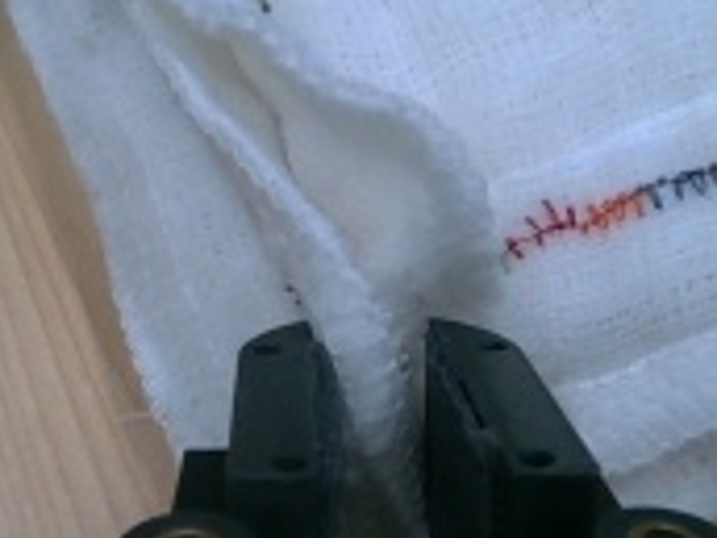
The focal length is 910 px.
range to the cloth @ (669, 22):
13.0 centimetres
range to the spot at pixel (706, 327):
11.6 centimetres
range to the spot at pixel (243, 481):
6.9 centimetres
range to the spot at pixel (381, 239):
9.9 centimetres
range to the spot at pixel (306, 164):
10.4 centimetres
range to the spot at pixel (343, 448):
9.2 centimetres
